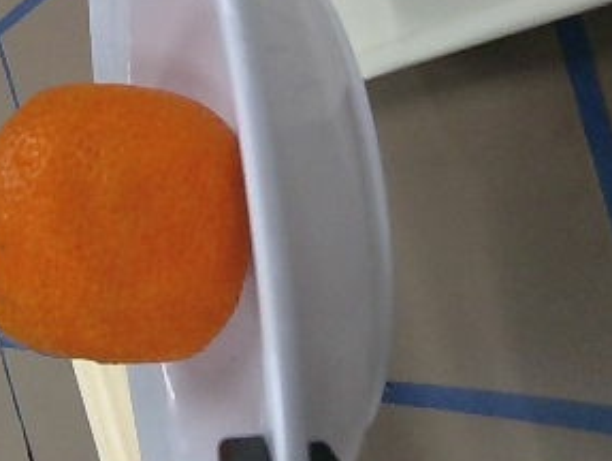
From where the picture was taken, the spot at pixel column 348, row 297 is about 177 mm away.
From where the picture was taken, the spot at pixel column 235, row 419 is about 222 mm away.
From where the picture was taken, the spot at pixel column 137, row 62 is about 239 mm away.
From where the picture was taken, the spot at pixel column 440, row 265 is about 362 mm away.
From where the picture was taken, the spot at pixel column 297, row 28 is about 175 mm away.
From where the picture was taken, the spot at pixel column 480, row 182 is about 333 mm away.
From the lens, the spot at pixel column 568, row 69 is about 290 mm away.
Measured in 3D, the distance from the spot at pixel column 480, row 182 to the spot at pixel column 137, row 62 is 139 mm.
